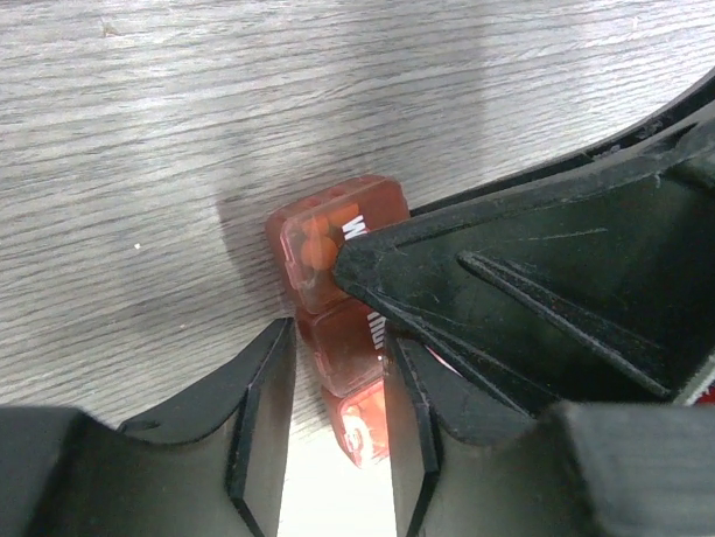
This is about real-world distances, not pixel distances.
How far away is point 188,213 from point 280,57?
0.050 m

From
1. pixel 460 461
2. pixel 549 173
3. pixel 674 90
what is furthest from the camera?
pixel 674 90

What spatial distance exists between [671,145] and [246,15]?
0.105 meters

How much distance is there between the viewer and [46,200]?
11.6cm

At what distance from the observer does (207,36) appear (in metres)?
0.128

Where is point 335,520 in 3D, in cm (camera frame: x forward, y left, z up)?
(18.7, 0.8, -9.4)

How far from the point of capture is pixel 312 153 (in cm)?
15.0

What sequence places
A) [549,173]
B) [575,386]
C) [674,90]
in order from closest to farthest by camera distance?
[575,386] < [549,173] < [674,90]

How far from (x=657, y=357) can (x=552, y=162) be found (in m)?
0.061

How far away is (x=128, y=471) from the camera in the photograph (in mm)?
42

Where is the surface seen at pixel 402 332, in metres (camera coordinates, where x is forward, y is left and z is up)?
(0.133, -0.012, -0.017)

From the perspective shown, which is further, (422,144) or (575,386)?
(422,144)

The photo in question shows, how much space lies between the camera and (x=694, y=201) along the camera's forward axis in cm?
8.9

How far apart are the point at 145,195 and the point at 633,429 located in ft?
0.403

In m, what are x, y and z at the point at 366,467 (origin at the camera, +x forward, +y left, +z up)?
(0.159, -0.003, -0.063)

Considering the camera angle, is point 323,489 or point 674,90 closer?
point 323,489

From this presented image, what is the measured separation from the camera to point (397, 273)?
122mm

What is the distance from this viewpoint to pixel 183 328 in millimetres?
141

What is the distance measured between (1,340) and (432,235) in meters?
0.105

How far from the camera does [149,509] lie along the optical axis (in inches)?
1.85

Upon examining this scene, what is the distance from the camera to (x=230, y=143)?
0.449 feet

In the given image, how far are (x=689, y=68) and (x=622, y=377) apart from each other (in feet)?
0.703

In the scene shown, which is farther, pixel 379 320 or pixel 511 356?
pixel 379 320
